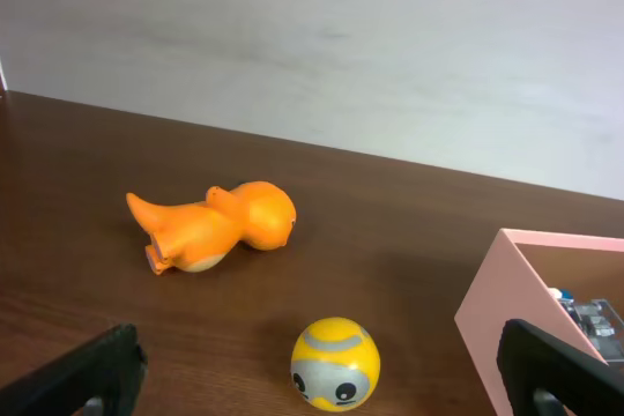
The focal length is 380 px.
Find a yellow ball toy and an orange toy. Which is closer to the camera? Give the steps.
Yellow ball toy: pixel (335, 363), depth ≈ 22.5 cm
Orange toy: pixel (197, 230), depth ≈ 30.6 cm
Comparison: 22.5 < 30.6
Closer to the camera: yellow ball toy
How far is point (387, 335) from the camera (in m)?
0.311
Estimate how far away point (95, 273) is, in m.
0.317
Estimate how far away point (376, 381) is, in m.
0.242
